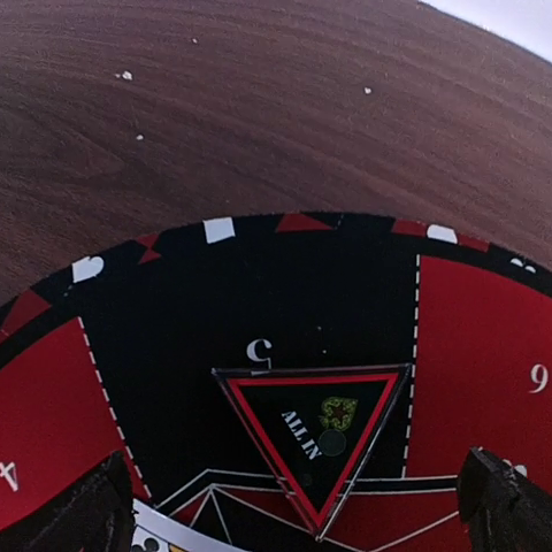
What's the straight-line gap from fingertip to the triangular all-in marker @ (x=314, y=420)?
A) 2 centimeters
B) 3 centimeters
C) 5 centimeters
B
